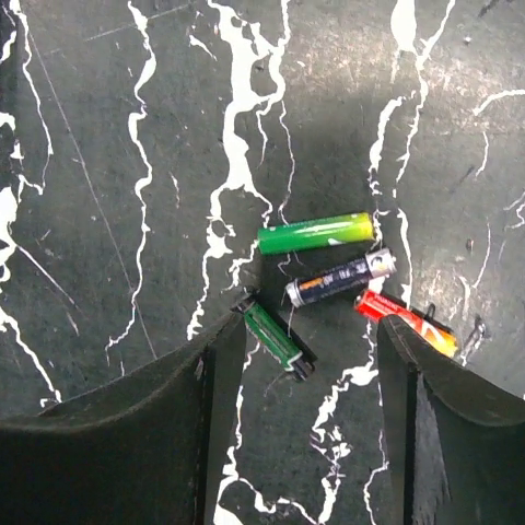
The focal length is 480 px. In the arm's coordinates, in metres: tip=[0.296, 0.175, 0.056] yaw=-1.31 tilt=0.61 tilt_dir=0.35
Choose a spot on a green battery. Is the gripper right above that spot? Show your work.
Green battery: at (347, 229)
Spot straight below the gripper: (317, 290)
Offset right in the image ≈ 0.012 m
Offset up in the image ≈ 0.024 m
Image right, in the arm's axes = (cos(yaw), sin(yaw)) = (cos(-1.31), sin(-1.31)) = (0.258, -0.966)
Image up, in the arm's axes = (-sin(yaw), cos(yaw)) = (0.966, 0.258)
Move = offset right × image right + offset up × image up = 0.012 × (0.258, -0.966) + 0.024 × (0.966, 0.258) = (0.026, -0.005) m
Target = tip + move = (0.296, 0.175) + (0.026, -0.005) = (0.322, 0.170) m
Length of the move = √(0.026² + (-0.005)²) = 0.026 m
Lined up (within 0.02 m)? 0.026 ≥ 0.02, so no
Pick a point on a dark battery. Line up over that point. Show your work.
Dark battery: at (369, 267)
Spot straight below the gripper: (317, 290)
Offset right in the image ≈ 0.019 m
Offset up in the image ≈ 0.009 m
Image right, in the arm's axes = (cos(yaw), sin(yaw)) = (cos(-1.31), sin(-1.31)) = (0.258, -0.966)
Image up, in the arm's axes = (-sin(yaw), cos(yaw)) = (0.966, 0.258)
Move = offset right × image right + offset up × image up = 0.019 × (0.258, -0.966) + 0.009 × (0.966, 0.258) = (0.014, -0.016) m
Target = tip + move = (0.296, 0.175) + (0.014, -0.016) = (0.310, 0.159) m
Length of the move = √(0.014² + (-0.016)²) = 0.021 m
Lined up already (within 0.02 m)? 0.021 ≥ 0.02, so no
